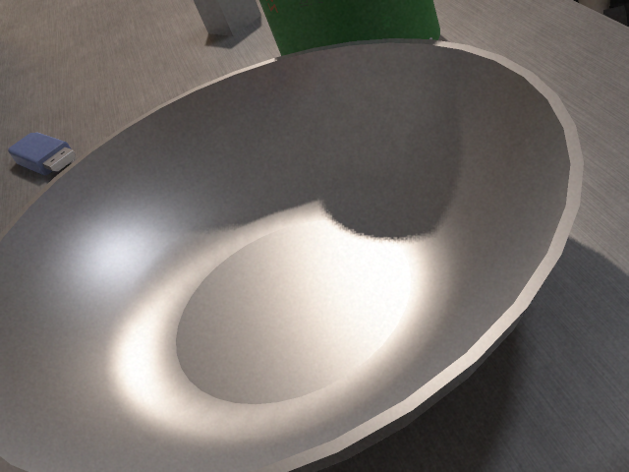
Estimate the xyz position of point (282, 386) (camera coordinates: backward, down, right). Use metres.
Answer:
(-0.209, 0.042, -0.009)

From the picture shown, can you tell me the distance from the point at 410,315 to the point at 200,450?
0.068m

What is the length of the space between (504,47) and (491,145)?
10.9 cm

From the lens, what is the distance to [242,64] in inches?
15.62

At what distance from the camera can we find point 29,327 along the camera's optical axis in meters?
0.232

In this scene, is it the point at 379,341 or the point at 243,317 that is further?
the point at 243,317

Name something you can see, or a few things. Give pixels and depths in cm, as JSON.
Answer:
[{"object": "plug", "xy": [41, 153], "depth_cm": 37.2}]

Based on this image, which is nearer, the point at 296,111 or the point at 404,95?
the point at 404,95

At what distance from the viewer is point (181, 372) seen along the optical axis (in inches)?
8.95

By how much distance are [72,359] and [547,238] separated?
0.471 ft

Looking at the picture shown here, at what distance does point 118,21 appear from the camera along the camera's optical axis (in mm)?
524

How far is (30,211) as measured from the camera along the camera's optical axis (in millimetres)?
255

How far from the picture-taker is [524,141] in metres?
0.213

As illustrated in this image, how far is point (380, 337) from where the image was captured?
8.31 inches

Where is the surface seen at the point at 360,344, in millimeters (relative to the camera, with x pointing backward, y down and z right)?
(-212, 31, 13)

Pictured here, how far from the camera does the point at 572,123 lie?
0.191 metres

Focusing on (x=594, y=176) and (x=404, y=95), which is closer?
(x=594, y=176)

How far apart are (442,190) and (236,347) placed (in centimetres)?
8.2
